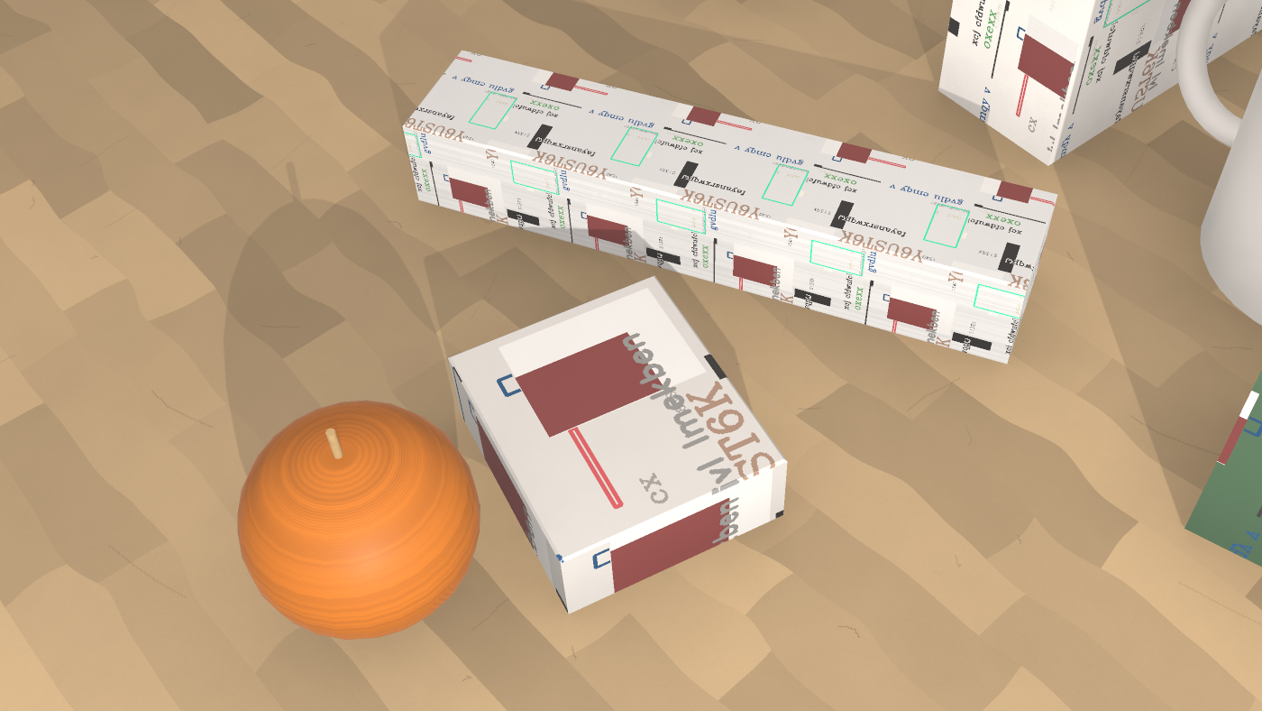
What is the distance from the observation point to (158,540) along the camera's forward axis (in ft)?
1.399

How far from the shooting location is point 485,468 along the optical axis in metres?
0.438

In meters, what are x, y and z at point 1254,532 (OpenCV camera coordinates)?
(0.178, 0.050, 0.396)

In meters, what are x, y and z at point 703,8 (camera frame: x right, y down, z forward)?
(0.031, -0.146, 0.585)

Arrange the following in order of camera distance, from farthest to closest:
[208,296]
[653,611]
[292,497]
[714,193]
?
[208,296], [714,193], [653,611], [292,497]

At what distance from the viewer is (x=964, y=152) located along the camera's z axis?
1.712 feet

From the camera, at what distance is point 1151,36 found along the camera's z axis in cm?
50.2

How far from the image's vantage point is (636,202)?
0.469 m

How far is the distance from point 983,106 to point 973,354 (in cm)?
11.8

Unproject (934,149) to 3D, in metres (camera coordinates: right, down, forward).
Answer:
(0.114, -0.078, 0.523)

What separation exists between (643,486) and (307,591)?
9.7cm

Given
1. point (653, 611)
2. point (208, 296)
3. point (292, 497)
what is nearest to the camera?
point (292, 497)

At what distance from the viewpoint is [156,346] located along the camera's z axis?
477mm

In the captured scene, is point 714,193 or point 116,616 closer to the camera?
point 116,616

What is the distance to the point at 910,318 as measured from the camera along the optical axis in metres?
0.457

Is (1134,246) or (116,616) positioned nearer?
(116,616)

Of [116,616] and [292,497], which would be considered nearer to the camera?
[292,497]

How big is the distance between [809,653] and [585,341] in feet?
0.381

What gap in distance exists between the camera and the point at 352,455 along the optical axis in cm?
36.7

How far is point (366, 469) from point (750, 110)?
0.246 m

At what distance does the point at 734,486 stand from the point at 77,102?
1.096 ft

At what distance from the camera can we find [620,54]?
567 mm

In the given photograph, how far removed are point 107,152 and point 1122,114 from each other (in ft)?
1.283
